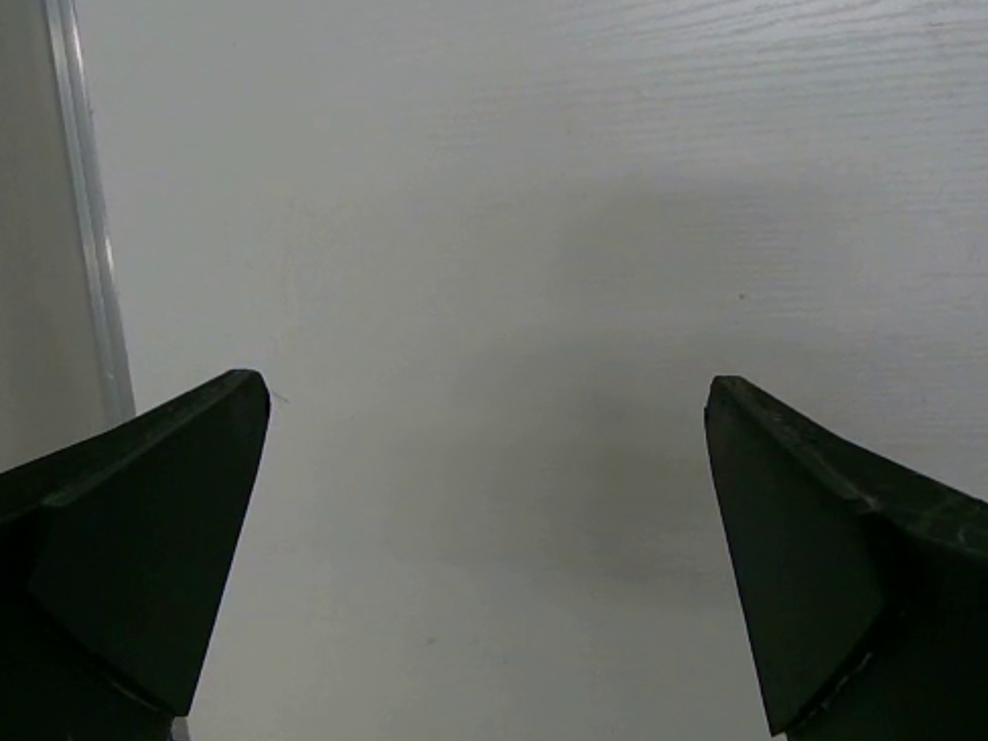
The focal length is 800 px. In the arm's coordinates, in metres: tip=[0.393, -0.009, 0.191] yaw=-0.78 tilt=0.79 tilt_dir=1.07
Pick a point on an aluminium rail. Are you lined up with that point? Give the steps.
Aluminium rail: at (82, 153)
Going straight down, the gripper lands at: (623, 287)
Error right in the picture ≈ -0.273 m
Error up in the picture ≈ 0.059 m
Picture right, in the arm's axes = (cos(yaw), sin(yaw)) = (cos(-0.78), sin(-0.78)) = (0.711, -0.703)
Picture up, in the arm's axes = (-sin(yaw), cos(yaw)) = (0.703, 0.711)
Move = error right × picture right + error up × picture up = -0.273 × (0.711, -0.703) + 0.059 × (0.703, 0.711) = (-0.153, 0.234) m
New position = tip + move = (0.393, -0.009) + (-0.153, 0.234) = (0.240, 0.225) m
Length of the move = √((-0.153)² + 0.234²) = 0.280 m
Lined up (within 0.02 m)? 0.280 ≥ 0.02, so no
